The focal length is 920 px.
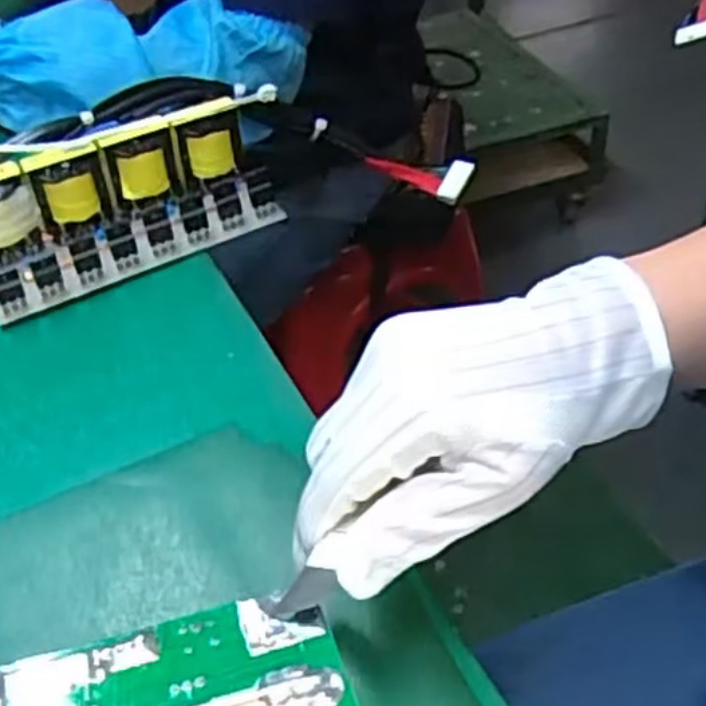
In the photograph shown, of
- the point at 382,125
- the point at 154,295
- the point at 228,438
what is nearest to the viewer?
the point at 228,438

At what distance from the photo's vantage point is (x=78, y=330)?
1.707 ft

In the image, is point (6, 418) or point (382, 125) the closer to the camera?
point (6, 418)

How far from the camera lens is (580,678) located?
435mm

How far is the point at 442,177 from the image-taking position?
65.5 cm

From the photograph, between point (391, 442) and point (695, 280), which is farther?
point (695, 280)

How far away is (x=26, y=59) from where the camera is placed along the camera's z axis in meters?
0.65

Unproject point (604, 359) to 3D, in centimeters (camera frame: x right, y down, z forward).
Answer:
(8.9, 0.2, 32.8)

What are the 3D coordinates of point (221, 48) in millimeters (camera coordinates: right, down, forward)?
(-96, -221, 675)

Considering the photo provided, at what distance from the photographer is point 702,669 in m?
0.44

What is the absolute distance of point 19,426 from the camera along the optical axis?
463 millimetres

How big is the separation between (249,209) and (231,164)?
41mm

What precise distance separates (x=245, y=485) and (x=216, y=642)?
123mm

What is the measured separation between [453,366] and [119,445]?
0.655ft

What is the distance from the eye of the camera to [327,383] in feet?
3.38

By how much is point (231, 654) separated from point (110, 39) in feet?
1.64

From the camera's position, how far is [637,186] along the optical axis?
1730 mm

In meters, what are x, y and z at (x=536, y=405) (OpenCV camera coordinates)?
(0.062, 0.018, 0.315)

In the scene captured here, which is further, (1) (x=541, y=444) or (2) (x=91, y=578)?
(2) (x=91, y=578)

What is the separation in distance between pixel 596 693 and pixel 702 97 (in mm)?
1467

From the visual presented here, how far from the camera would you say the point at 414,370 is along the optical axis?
322mm

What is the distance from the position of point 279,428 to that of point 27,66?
0.36m

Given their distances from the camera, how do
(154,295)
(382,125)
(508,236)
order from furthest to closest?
(508,236), (382,125), (154,295)
